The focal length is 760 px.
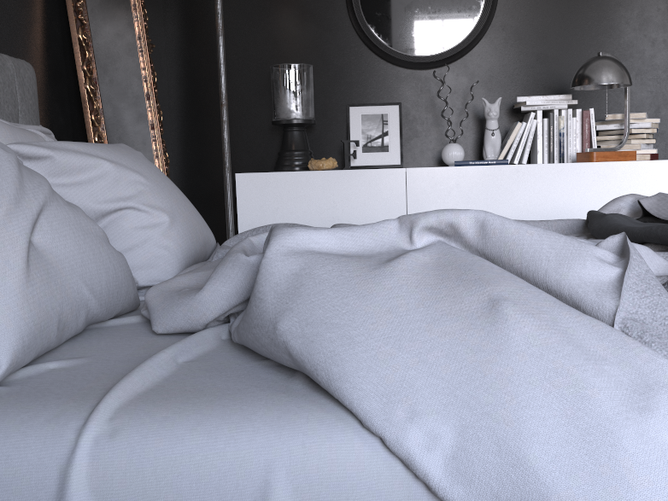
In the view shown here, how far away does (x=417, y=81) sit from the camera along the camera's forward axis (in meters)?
4.66

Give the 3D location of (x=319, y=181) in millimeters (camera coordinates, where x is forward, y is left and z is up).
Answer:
(4115, 80, 375)

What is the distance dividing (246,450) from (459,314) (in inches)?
13.5

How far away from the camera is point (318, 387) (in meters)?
1.09

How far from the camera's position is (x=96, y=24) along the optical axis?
345 centimetres

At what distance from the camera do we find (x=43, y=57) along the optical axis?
10.2ft

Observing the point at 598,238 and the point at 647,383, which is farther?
the point at 598,238

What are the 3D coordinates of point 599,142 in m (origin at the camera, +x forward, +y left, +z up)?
(4.42, -1.57, 0.64)

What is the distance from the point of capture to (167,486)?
97 cm

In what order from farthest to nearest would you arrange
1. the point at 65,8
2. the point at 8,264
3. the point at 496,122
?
the point at 496,122 > the point at 65,8 > the point at 8,264

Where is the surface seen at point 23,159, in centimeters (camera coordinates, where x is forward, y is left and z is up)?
(187, 75, 22)

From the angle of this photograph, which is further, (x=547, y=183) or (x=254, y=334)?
(x=547, y=183)

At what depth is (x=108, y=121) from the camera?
3457 millimetres

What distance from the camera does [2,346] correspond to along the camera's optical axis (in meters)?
1.15

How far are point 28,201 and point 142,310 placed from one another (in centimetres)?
35

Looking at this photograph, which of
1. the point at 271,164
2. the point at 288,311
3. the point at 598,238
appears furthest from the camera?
the point at 271,164

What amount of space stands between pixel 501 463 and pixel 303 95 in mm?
3754

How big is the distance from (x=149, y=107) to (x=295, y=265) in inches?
123

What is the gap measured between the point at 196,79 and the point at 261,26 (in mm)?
519

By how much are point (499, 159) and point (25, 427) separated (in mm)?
3639

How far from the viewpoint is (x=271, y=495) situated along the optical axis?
3.14ft

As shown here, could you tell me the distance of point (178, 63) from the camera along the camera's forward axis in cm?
475

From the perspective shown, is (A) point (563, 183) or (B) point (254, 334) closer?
(B) point (254, 334)
